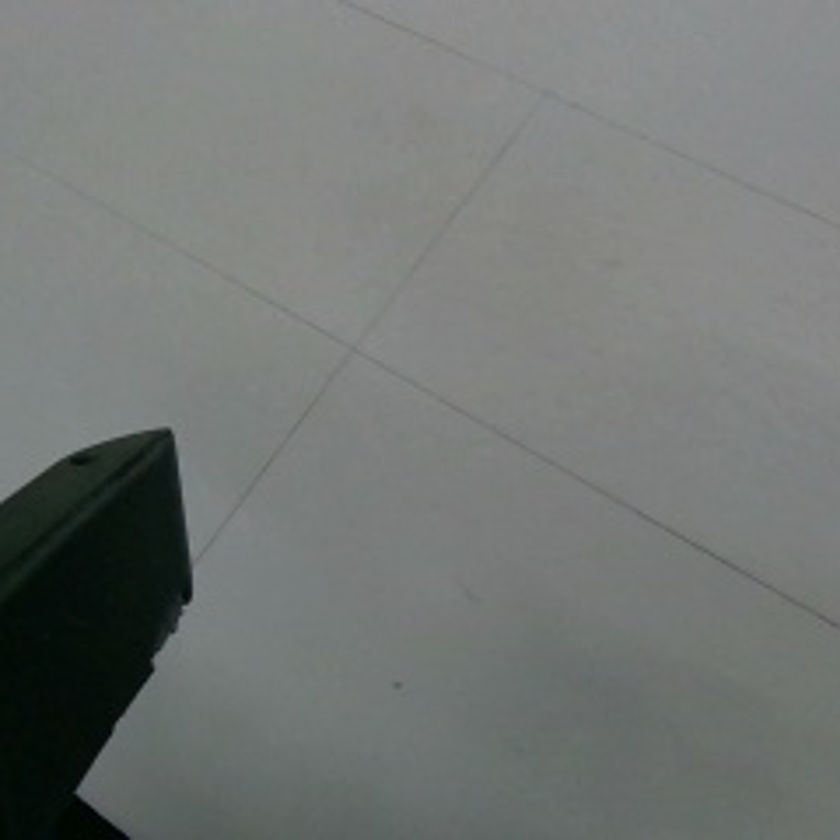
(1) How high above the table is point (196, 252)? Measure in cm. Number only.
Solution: 0.0
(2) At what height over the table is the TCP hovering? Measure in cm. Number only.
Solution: 5.9
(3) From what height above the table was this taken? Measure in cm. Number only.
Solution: 16.6
